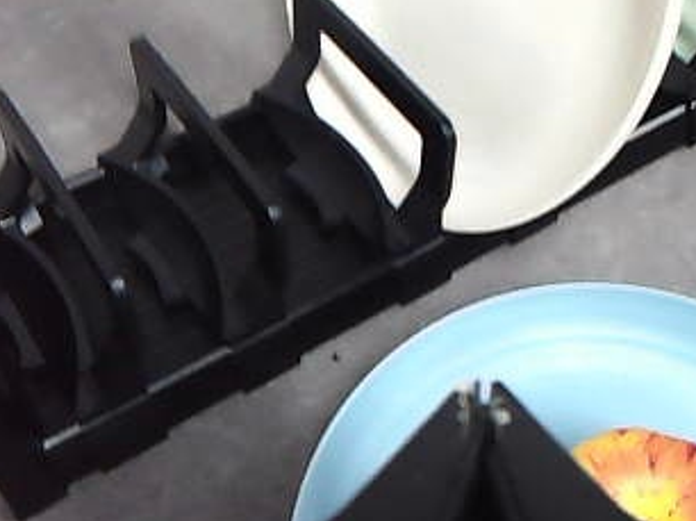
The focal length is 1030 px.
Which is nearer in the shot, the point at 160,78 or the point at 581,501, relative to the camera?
the point at 581,501

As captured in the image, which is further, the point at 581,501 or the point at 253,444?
the point at 253,444

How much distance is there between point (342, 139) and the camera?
1.388ft

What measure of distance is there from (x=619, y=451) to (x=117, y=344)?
16.3cm

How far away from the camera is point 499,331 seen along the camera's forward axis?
0.371 metres

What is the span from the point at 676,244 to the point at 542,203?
9.1 centimetres

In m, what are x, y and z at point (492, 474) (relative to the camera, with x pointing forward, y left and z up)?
(0.107, -0.015, -0.022)

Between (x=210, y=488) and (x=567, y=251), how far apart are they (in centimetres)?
16.5

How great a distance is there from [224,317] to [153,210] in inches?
2.50

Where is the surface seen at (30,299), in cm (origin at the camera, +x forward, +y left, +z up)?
(38.7, 11.1, -1.3)

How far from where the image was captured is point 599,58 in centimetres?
34.4

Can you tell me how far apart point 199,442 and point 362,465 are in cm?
6.0

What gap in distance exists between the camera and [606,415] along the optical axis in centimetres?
36.0

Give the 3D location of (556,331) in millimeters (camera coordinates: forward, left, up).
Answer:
(373, -76, -26)

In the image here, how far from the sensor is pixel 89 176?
0.424 m

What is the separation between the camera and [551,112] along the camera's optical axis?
14.53 inches

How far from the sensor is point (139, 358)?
0.348 metres

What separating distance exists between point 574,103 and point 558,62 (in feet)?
0.064

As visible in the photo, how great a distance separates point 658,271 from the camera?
40.5 centimetres

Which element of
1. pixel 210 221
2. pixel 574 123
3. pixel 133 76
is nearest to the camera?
pixel 574 123

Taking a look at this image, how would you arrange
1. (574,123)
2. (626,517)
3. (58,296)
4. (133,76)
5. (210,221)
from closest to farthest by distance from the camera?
(626,517) < (574,123) < (58,296) < (210,221) < (133,76)

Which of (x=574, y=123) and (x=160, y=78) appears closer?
(x=574, y=123)

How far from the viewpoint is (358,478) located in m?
0.350
